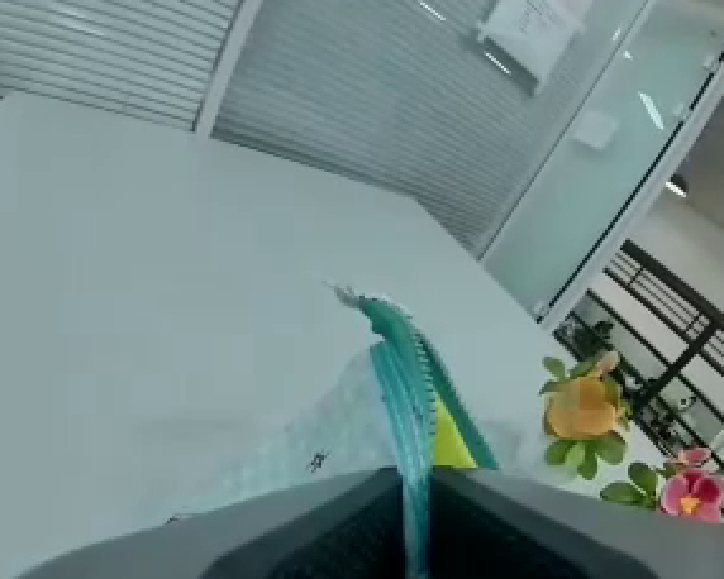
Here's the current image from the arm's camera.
Query: How far does the surface at (449, 104) lie from the point of view of this shot, in millimeters?
Result: 990 mm from the camera.
Query: Find the depth of the surface at (472, 49). Give it in millimeters.
Result: Somewhere near 897 mm.
Query: Tell me how far into the scene the surface at (553, 509) sits, measured from the camera. Give it in millimeters.
Result: The camera is 74 mm from the surface at (553, 509).
